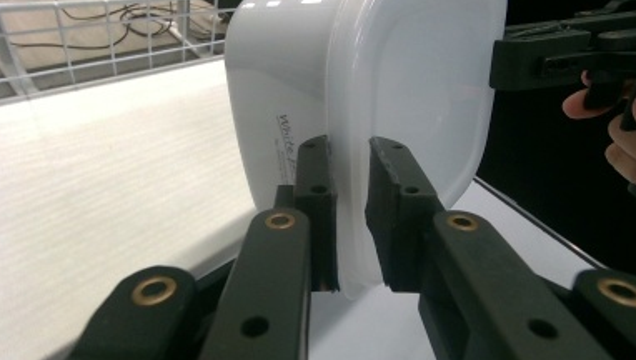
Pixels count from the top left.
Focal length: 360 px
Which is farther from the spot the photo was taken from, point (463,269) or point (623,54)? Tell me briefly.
Of point (463,269) and point (623,54), the one farther from the camera is point (623,54).
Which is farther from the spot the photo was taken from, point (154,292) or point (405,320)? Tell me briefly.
Of point (154,292) and point (405,320), the one farther from the camera is point (405,320).
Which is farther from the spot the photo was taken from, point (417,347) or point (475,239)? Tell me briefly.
Of point (417,347) and point (475,239), the one farther from the camera is point (417,347).
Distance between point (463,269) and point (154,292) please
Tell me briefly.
The estimated distance from point (154,292) to point (463,269) is 53 millimeters.
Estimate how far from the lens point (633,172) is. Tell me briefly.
The distance between the lens and point (633,172) is 199 millimeters.
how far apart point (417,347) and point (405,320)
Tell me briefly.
The distance from point (417,347) to point (405,320) is 29 millimeters.
